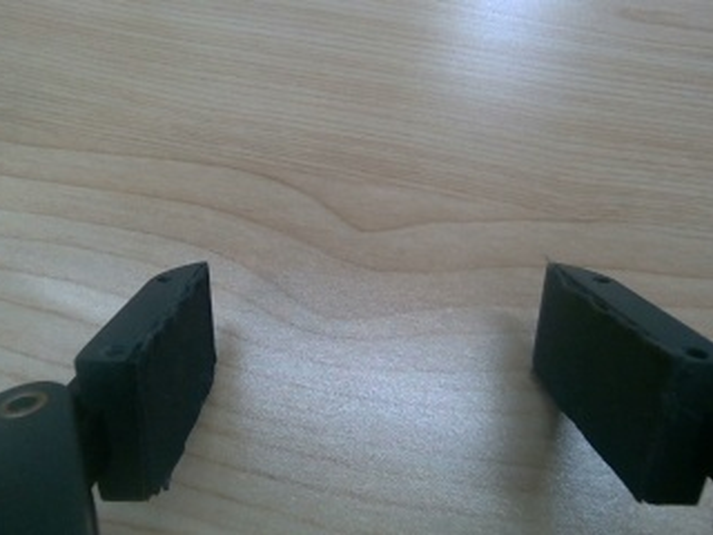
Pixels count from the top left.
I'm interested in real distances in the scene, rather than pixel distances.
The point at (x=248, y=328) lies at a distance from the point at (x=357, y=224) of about 0.04 m.
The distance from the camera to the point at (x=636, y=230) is 0.13 m.
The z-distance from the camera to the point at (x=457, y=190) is 0.13 m.
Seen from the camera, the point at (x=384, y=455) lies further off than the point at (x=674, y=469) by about 0.03 m.
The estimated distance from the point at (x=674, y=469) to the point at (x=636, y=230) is 0.08 m.
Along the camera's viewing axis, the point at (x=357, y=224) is 0.12 m out.
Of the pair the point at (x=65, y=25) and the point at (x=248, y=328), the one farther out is the point at (x=65, y=25).
